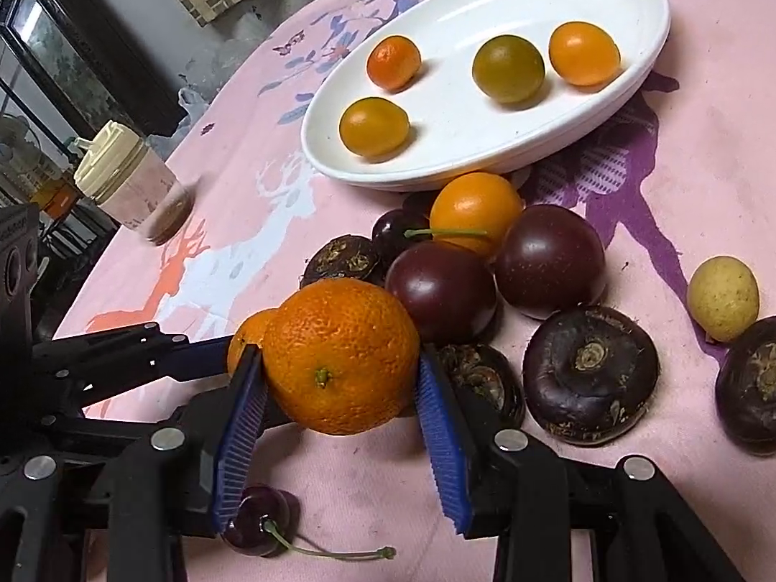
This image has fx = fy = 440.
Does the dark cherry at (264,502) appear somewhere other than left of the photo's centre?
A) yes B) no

B

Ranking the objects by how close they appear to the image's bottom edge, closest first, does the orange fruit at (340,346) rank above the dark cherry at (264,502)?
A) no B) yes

A

